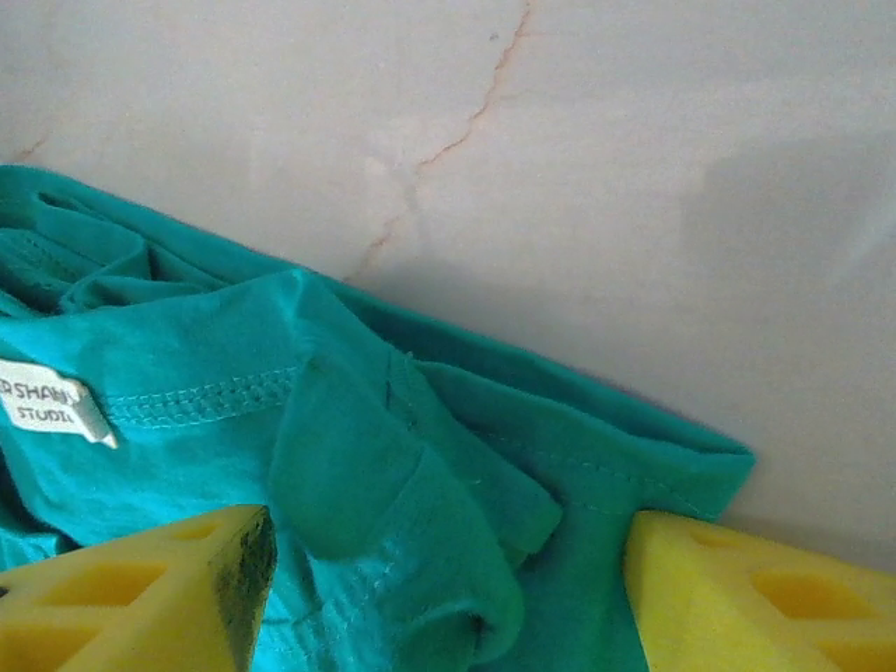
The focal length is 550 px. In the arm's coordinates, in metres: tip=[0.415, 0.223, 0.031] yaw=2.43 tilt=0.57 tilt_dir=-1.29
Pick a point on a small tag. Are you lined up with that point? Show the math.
Small tag: at (42, 402)
Spot straight below the gripper: (453, 532)
Gap right in the image ~ -0.080 m
Gap up in the image ~ 0.018 m
Image right, in the arm's axes = (cos(yaw), sin(yaw)) = (cos(2.43), sin(2.43)) = (-0.757, 0.653)
Image up, in the arm's axes = (-sin(yaw), cos(yaw)) = (-0.653, -0.757)
Move = gap right * image right + gap up * image up = -0.080 * (-0.757, 0.653) + 0.018 * (-0.653, -0.757) = (0.049, -0.066) m
Goal = tip + move = (0.415, 0.223) + (0.049, -0.066) = (0.464, 0.157) m
Distance to move = sqrt(0.049**2 + (-0.066)**2) = 0.082 m
Lined up (within 0.02 m)? 0.082 >= 0.02, so no
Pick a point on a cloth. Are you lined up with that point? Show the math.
Cloth: at (452, 482)
Spot straight below the gripper: (453, 532)
Gap right in the image ~ 0.005 m
Gap up in the image ~ 0.013 m
Image right, in the arm's axes = (cos(yaw), sin(yaw)) = (cos(2.43), sin(2.43)) = (-0.757, 0.653)
Image up, in the arm's axes = (-sin(yaw), cos(yaw)) = (-0.653, -0.757)
Move = gap right * image right + gap up * image up = 0.005 * (-0.757, 0.653) + 0.013 * (-0.653, -0.757) = (-0.012, -0.007) m
Goal = tip + move = (0.415, 0.223) + (-0.012, -0.007) = (0.403, 0.216) m
Distance to move = sqrt((-0.012)**2 + (-0.007)**2) = 0.014 m
Lined up (within 0.02 m)? 0.014 < 0.02, so yes
